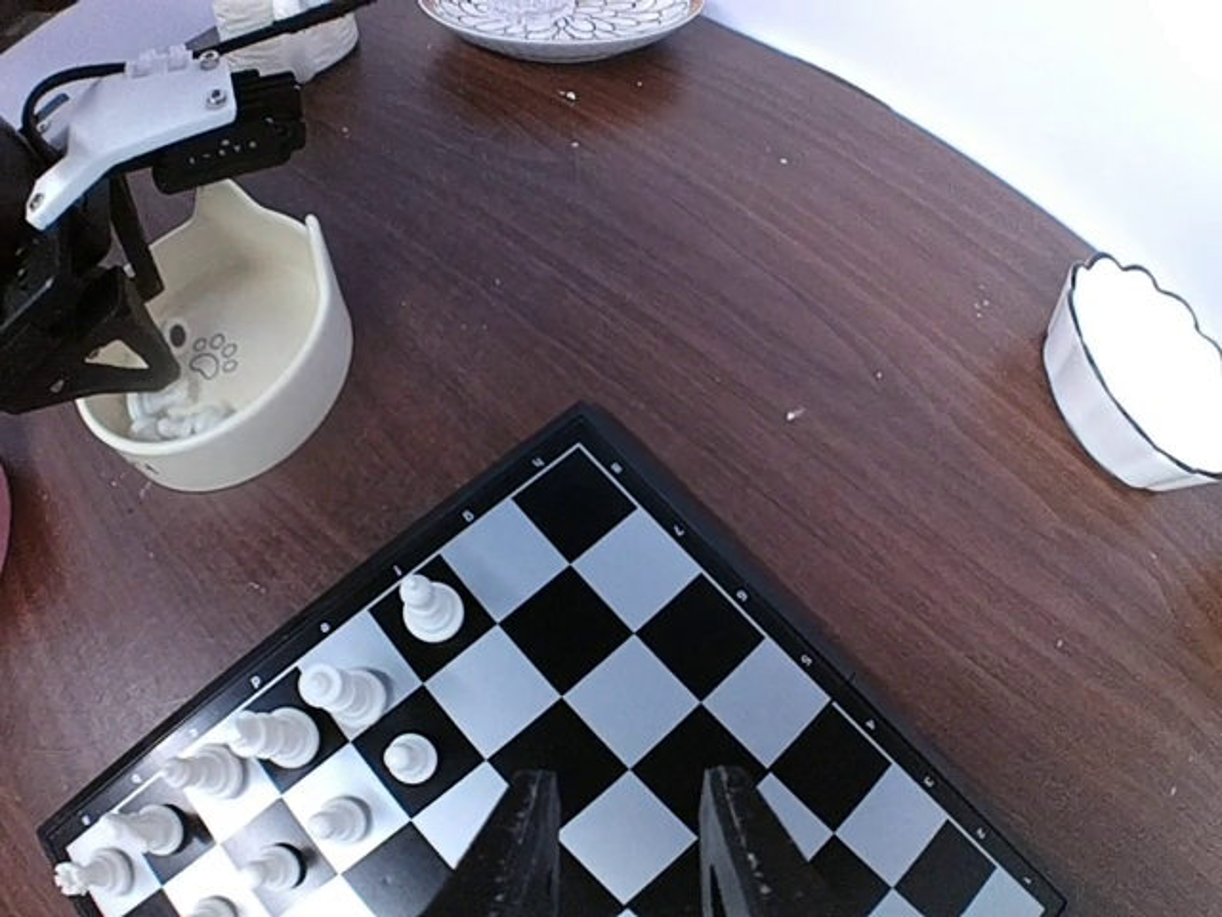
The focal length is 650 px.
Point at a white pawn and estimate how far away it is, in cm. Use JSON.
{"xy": [430, 602], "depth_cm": 19.2}
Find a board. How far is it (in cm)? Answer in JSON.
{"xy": [625, 658], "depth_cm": 20.2}
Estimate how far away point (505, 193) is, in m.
0.317
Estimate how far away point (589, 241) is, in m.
0.305
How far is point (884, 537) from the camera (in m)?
0.247
